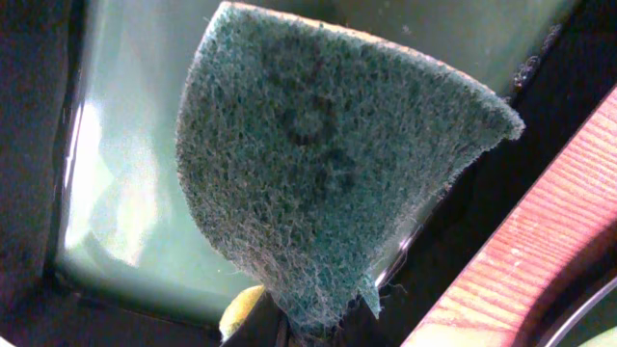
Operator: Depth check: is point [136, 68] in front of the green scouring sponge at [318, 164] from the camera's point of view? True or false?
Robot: False
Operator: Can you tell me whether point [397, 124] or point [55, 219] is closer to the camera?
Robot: Point [397, 124]
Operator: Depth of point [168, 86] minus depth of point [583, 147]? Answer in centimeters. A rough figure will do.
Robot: -2 cm
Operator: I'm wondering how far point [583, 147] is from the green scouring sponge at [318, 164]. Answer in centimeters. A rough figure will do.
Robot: 17 cm
